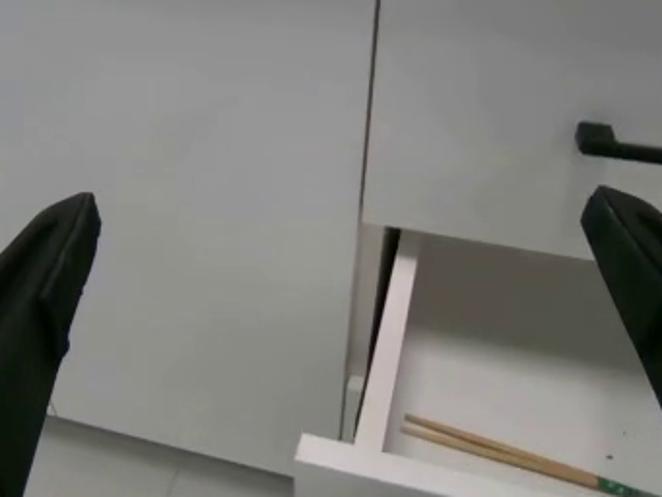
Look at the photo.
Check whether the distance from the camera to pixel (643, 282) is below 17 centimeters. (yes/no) yes
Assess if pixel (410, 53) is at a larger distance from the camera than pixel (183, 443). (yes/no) no
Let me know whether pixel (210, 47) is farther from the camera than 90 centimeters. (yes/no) no
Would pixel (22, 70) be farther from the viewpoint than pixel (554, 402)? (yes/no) no
